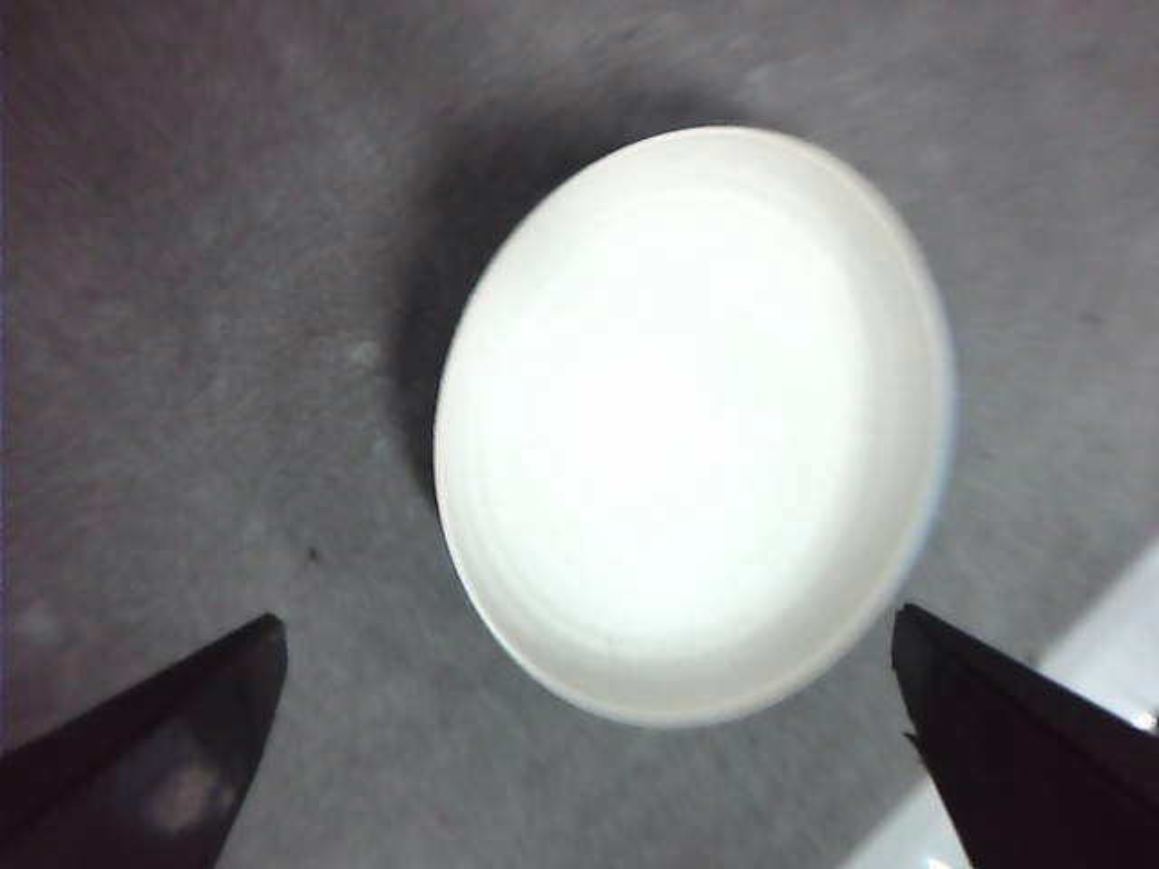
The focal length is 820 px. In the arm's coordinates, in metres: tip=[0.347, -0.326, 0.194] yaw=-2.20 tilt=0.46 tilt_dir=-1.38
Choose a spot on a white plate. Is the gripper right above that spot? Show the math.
White plate: pixel (698, 417)
Spot straight below the gripper: (451, 515)
Offset right in the image: about 0.096 m
Offset up in the image: about 0.031 m
Image right, in the arm's axes = (cos(yaw), sin(yaw)) = (cos(-2.20), sin(-2.20)) = (-0.589, -0.808)
Image up, in the arm's axes = (-sin(yaw), cos(yaw)) = (0.808, -0.589)
Move = offset right * image right + offset up * image up = 0.096 * (-0.589, -0.808) + 0.031 * (0.808, -0.589) = (-0.031, -0.096) m
Target = tip + move = (0.347, -0.326) + (-0.031, -0.096) = (0.316, -0.422) m
Distance to move = sqrt((-0.031)^2 + (-0.096)^2) = 0.101 m
Lined up (within 0.02 m)? 0.101 >= 0.02, so no
